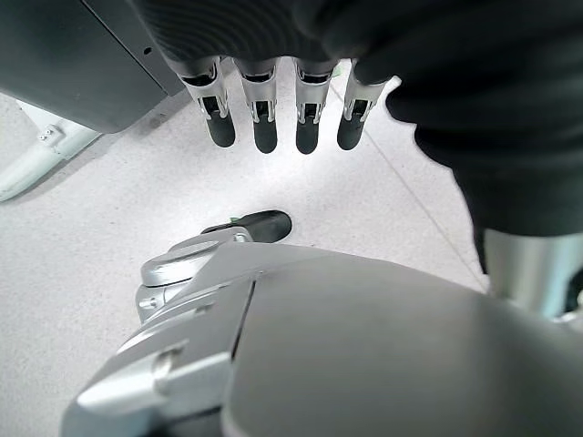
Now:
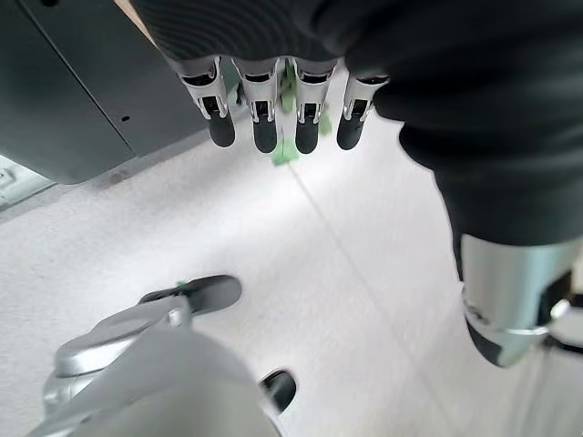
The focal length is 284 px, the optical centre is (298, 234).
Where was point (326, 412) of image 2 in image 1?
hidden
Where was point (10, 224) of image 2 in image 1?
[73, 179]
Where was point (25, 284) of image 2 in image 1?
[100, 232]
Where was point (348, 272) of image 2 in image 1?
[402, 195]
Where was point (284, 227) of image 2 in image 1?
[329, 153]
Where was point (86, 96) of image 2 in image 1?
[105, 27]
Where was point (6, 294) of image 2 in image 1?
[87, 242]
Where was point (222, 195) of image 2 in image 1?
hidden
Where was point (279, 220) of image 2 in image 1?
[323, 146]
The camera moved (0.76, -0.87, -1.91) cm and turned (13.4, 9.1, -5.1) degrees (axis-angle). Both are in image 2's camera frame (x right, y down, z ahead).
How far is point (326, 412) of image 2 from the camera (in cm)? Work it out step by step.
Same point in image 1: hidden, so can't triangulate
Depth by eye ≈ 60.7 cm
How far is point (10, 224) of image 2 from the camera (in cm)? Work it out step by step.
Same point in image 1: (73, 179)
Lens distortion: small
Without the rotation = (73, 179) rotated by (-13.4, -9.1, 5.1) degrees = (1, 219)
Disparity in x = 1 - 10 = -9 px, too small to triangulate
Depth by eye ≈ 53.2 cm
